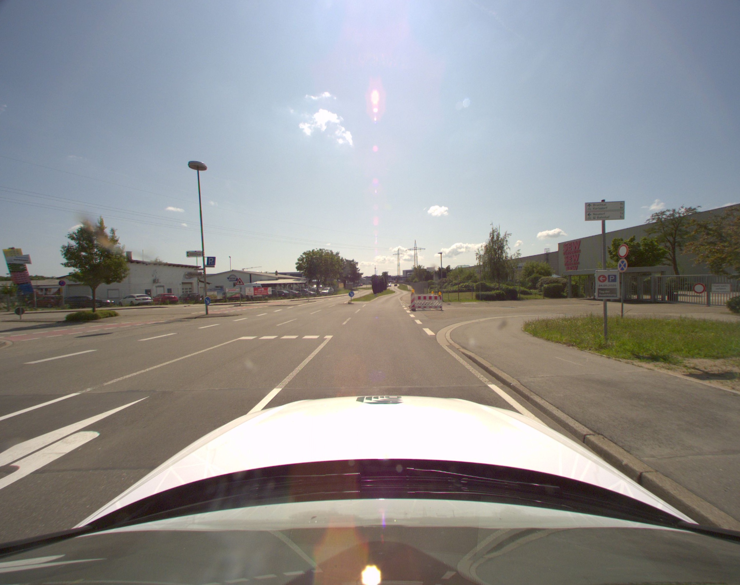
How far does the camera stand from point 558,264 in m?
79.1

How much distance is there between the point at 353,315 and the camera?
16204 mm

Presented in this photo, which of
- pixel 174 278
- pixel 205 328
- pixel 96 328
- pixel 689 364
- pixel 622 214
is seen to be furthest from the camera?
pixel 174 278

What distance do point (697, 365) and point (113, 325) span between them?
2347 centimetres

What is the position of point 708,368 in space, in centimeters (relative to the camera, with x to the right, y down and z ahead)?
(527, 121, 438)

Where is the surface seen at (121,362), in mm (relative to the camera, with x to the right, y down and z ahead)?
(-5651, 1576, 6171)

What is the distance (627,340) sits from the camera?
20.2 feet

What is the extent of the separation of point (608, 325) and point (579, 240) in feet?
258

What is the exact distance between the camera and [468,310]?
19.2 m

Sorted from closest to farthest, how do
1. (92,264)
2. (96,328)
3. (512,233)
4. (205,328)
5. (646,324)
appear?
(646,324) → (205,328) → (96,328) → (92,264) → (512,233)

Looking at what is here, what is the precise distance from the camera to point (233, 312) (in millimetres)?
21274

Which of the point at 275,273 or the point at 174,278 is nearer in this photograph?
the point at 174,278

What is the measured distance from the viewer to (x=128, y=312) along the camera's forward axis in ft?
81.3

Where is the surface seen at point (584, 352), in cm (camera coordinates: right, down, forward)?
(446, 129, 589)

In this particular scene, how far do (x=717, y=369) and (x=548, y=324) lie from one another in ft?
14.1

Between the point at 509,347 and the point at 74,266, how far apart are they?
26584 mm

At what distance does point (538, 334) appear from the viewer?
801 cm

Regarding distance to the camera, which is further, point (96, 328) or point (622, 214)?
point (96, 328)

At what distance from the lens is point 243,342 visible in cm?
828

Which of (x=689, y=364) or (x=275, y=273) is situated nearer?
(x=689, y=364)

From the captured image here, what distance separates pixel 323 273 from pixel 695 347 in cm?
6769

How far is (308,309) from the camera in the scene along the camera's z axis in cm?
2173

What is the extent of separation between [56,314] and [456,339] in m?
35.0
